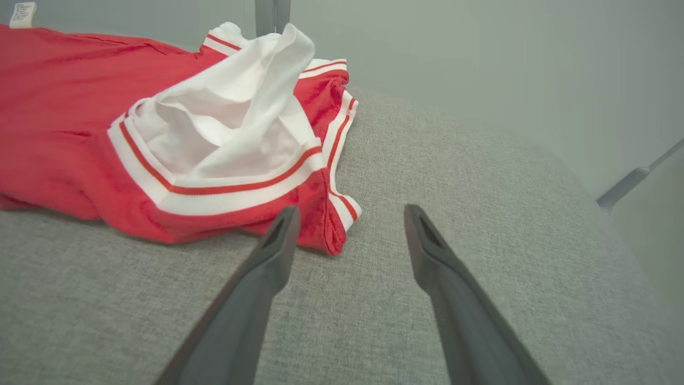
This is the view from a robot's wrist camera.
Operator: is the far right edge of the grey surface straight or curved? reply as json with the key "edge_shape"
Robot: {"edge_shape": "curved"}
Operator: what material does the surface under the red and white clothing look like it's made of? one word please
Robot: fabric
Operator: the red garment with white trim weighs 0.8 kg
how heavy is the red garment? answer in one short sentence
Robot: the red garment weighs 0.8 kg.
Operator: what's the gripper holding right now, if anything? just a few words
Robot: nothing, it's empty
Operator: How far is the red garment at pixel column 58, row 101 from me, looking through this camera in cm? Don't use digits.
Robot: Nineteen centimetres.
